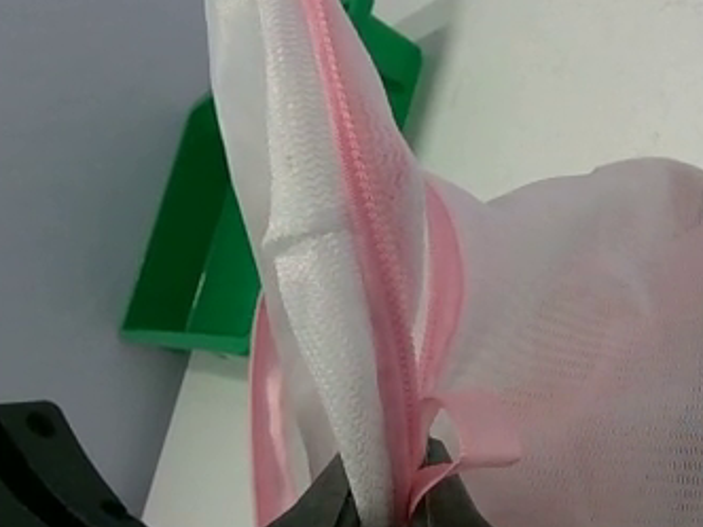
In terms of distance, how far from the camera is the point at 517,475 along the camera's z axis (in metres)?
0.161

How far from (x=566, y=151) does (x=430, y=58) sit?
0.636 ft

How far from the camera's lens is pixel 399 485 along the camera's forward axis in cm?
11.0

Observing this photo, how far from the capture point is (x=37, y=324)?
31.11 inches

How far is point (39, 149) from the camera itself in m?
0.805

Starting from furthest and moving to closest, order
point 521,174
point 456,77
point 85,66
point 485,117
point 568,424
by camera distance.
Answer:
1. point 85,66
2. point 456,77
3. point 485,117
4. point 521,174
5. point 568,424

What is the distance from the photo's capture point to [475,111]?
0.487 meters

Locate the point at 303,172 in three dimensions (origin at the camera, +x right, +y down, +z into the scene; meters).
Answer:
(-0.006, -0.012, 0.115)

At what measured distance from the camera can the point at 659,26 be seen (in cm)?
36.8

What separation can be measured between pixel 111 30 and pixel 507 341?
2.480ft

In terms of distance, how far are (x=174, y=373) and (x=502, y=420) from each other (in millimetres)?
714

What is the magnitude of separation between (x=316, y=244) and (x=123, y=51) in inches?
31.09

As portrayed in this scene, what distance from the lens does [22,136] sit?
2.623 feet

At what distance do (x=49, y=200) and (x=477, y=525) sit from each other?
77.1 centimetres

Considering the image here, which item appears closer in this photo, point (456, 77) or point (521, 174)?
point (521, 174)

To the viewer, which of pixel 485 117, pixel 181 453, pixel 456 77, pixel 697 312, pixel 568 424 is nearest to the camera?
pixel 568 424

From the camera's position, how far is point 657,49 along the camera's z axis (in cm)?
36.4

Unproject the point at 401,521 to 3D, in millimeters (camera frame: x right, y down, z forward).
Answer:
(6, 34, 106)

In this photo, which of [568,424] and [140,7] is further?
[140,7]

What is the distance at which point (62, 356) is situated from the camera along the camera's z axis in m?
0.798

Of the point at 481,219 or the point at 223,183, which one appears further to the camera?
the point at 223,183

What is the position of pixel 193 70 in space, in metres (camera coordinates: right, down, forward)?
(-0.156, -0.191, 0.876)

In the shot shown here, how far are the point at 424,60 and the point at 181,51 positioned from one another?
0.378 metres
